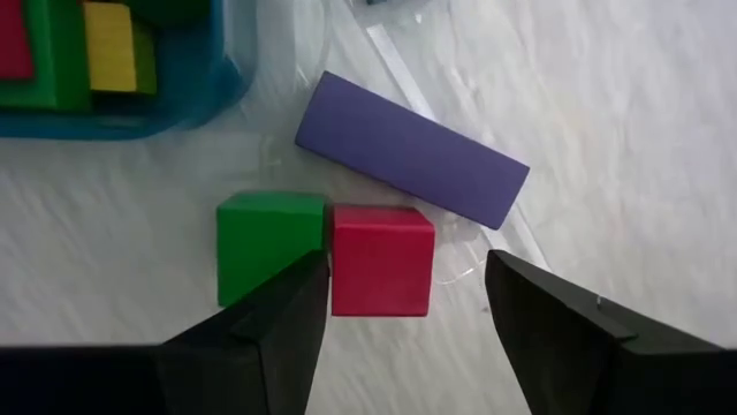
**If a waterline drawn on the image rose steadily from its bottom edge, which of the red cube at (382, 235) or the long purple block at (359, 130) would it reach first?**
the red cube

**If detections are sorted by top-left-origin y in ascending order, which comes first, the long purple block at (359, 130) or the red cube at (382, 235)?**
the long purple block

